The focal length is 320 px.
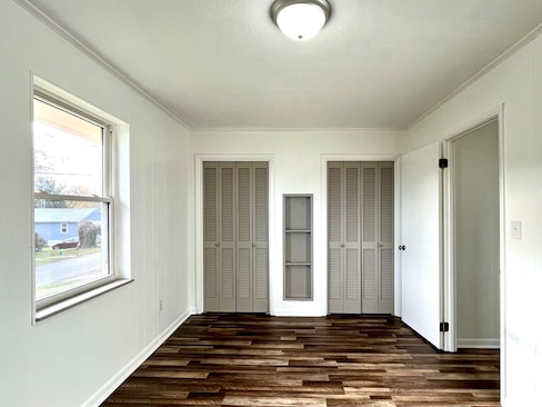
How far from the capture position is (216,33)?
1.98 m

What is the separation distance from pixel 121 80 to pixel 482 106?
285cm

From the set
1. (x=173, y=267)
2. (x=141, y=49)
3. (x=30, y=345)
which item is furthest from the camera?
(x=173, y=267)

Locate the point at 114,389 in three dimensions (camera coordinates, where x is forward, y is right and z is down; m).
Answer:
(2.52, -1.18, 1.42)

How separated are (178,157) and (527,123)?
3.40 m

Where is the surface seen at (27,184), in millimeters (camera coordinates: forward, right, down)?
(1789, -1270, -99)

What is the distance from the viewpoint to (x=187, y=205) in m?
4.32

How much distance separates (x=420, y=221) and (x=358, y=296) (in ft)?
4.53

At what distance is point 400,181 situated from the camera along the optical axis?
4018 mm

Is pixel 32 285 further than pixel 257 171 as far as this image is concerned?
No

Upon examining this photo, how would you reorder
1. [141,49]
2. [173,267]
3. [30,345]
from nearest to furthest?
1. [30,345]
2. [141,49]
3. [173,267]

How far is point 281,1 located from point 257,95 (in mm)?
1416

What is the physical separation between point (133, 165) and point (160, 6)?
149 cm

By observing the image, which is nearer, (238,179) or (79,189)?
(79,189)

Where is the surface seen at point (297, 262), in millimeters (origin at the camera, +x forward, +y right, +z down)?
(4386, 371, 819)

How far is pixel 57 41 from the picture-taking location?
1992 millimetres

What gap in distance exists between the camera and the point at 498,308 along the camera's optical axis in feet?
10.2

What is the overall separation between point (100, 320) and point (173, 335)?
4.65 ft

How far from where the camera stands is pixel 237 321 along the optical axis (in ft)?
13.3

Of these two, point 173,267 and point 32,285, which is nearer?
point 32,285

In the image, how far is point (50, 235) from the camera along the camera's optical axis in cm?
210

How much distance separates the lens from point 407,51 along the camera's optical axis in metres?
2.13

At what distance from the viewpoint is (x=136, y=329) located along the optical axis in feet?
9.52
